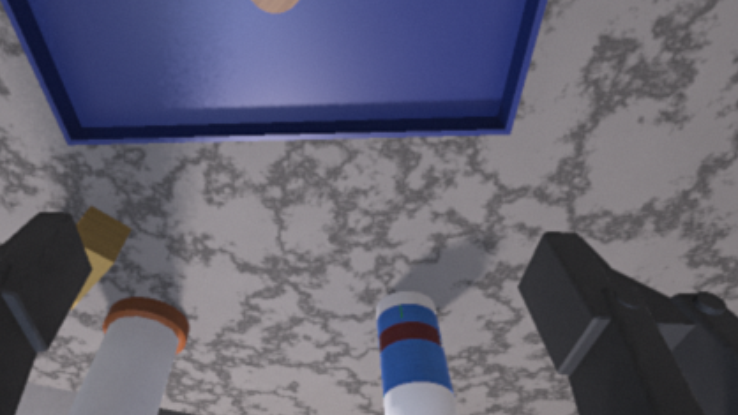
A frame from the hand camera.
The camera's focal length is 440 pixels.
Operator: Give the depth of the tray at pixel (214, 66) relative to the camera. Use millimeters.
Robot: 278 millimeters
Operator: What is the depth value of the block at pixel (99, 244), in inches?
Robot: 13.2 inches
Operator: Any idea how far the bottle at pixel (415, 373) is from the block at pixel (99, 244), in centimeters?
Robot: 28.4 centimeters
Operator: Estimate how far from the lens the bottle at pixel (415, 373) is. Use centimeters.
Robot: 37.7 centimeters
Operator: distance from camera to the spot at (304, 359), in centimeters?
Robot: 51.6 centimeters
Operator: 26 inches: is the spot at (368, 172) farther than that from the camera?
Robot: No
